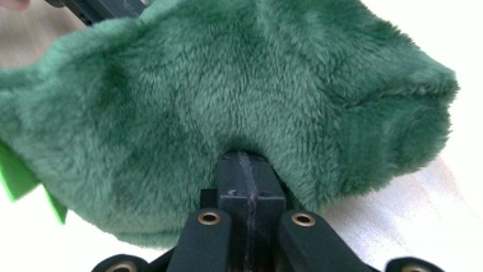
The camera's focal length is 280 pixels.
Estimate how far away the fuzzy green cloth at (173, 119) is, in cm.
10.0
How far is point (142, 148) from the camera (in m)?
0.11
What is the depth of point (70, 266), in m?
0.12
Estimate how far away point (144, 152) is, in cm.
10.8
